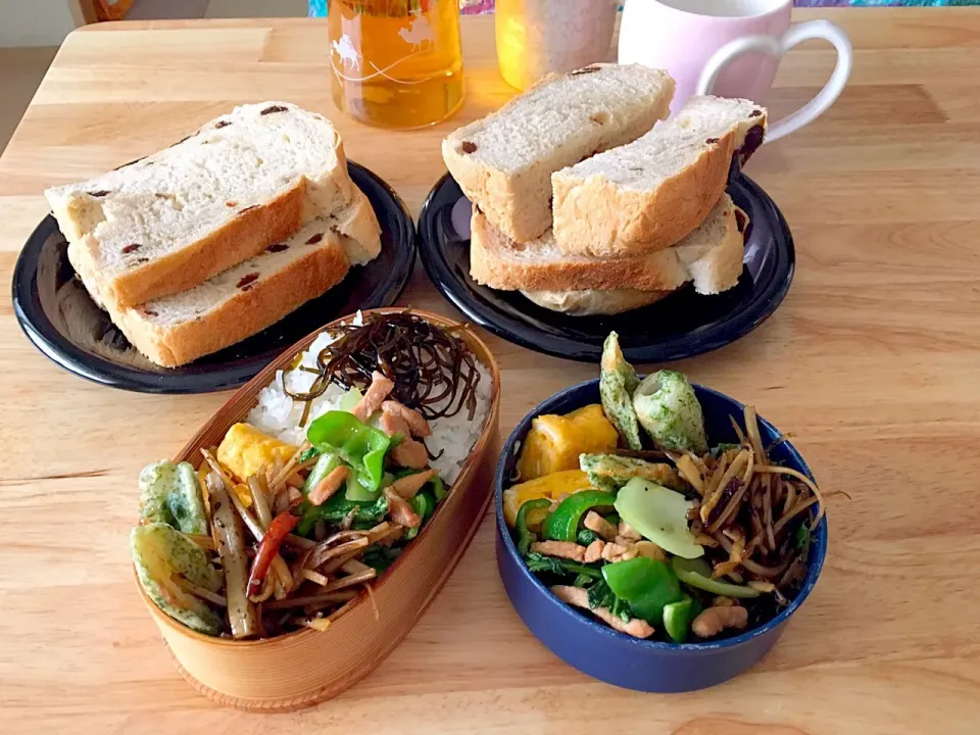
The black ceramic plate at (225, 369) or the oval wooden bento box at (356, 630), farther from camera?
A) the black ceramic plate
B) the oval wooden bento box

A) the black ceramic plate

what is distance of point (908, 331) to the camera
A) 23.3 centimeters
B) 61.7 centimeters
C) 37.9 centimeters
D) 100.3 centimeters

B) 61.7 centimeters

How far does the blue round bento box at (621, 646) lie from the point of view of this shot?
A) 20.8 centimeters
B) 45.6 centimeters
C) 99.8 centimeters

B) 45.6 centimeters

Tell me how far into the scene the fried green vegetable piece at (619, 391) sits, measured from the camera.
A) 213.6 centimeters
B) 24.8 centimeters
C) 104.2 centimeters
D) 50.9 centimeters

D) 50.9 centimeters

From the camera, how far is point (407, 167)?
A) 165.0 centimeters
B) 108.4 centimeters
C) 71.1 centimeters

C) 71.1 centimeters

